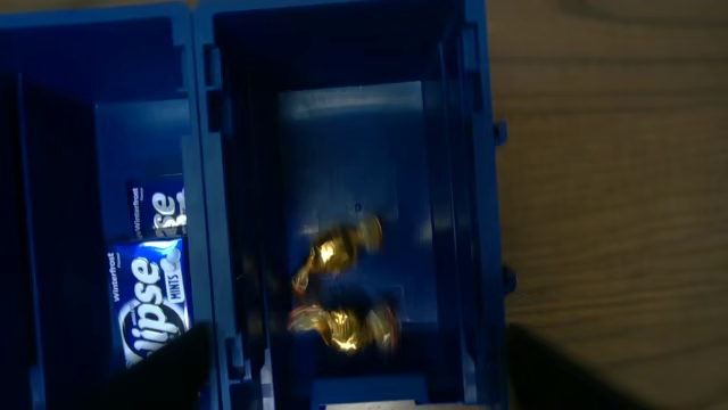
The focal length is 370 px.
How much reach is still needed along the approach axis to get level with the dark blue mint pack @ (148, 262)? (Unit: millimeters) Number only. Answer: 51
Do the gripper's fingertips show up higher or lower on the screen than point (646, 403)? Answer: Higher
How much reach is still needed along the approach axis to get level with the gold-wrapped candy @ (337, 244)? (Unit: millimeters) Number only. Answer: 91
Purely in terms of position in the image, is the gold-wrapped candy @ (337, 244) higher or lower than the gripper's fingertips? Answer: Higher
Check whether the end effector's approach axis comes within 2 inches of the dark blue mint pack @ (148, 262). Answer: No
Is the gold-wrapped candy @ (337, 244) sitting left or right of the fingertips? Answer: left
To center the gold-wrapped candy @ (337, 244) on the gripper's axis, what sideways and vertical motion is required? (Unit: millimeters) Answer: left: 15, down: 36
